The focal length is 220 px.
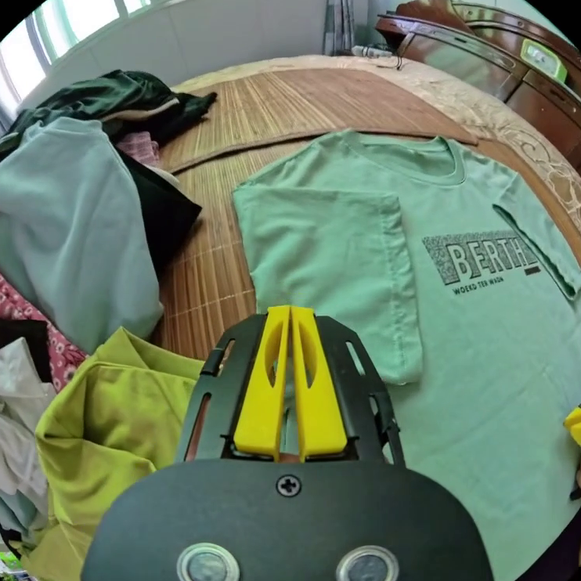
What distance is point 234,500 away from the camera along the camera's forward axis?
0.121ft

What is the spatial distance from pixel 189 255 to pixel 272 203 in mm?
133

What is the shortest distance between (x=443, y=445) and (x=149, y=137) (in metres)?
0.725

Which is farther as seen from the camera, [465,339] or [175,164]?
[175,164]

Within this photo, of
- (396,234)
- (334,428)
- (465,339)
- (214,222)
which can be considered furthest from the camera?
(214,222)

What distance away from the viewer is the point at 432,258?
0.247 metres

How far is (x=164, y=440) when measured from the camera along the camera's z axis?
147 mm

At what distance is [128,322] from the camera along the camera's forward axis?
20.4 centimetres

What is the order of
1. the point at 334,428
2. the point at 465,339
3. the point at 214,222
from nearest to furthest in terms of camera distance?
the point at 334,428, the point at 465,339, the point at 214,222

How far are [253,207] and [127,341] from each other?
0.228 metres

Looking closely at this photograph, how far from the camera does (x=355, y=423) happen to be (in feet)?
0.206

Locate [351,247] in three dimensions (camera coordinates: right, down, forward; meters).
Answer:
(0.073, -0.054, 0.261)

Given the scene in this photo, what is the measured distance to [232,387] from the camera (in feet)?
0.241

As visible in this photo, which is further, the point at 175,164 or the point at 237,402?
the point at 175,164

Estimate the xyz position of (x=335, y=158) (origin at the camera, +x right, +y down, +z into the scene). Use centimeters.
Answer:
(7.7, -22.9, 34.2)

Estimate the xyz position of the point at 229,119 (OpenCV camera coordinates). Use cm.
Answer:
(-15.3, -43.6, 45.5)

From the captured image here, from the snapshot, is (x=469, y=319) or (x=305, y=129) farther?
(x=305, y=129)

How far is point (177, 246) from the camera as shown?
28.3cm

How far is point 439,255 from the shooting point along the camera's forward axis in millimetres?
248

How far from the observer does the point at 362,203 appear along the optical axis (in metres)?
0.281

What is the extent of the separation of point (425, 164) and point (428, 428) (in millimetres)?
424

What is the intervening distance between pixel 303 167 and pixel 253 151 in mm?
114

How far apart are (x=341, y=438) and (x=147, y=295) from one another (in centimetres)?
24.2
